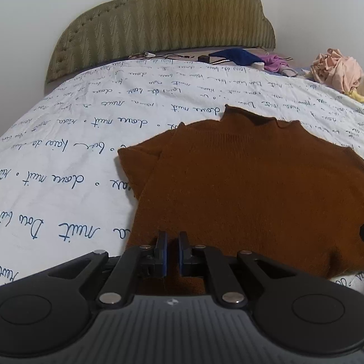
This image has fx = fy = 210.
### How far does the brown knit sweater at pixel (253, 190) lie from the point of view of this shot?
229 mm

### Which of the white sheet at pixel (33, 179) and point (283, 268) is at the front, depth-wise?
Point (283, 268)

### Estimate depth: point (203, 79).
495 mm

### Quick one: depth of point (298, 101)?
457 mm

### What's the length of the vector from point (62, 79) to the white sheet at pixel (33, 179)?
790 mm

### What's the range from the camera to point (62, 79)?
756 mm

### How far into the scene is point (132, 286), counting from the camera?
67 mm

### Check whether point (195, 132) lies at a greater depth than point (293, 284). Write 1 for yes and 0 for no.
1

